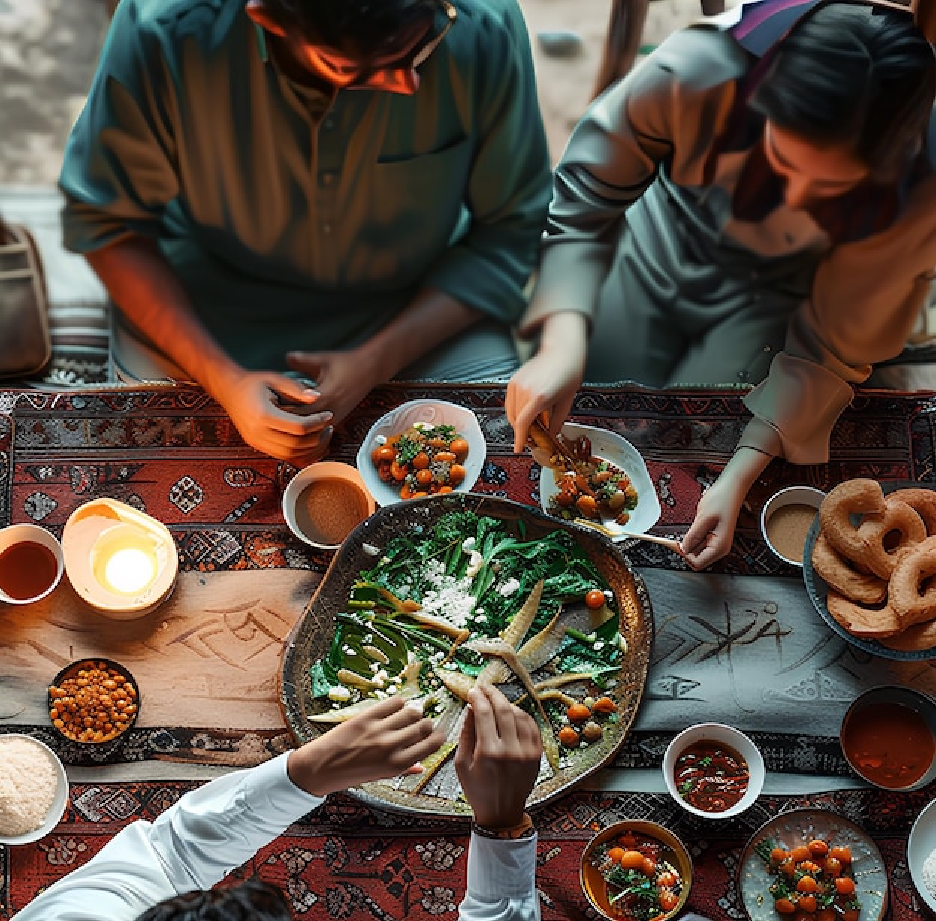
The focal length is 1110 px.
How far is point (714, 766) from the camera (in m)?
2.426
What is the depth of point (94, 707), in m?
2.410
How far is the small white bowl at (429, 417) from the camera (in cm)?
267.4
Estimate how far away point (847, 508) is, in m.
2.462
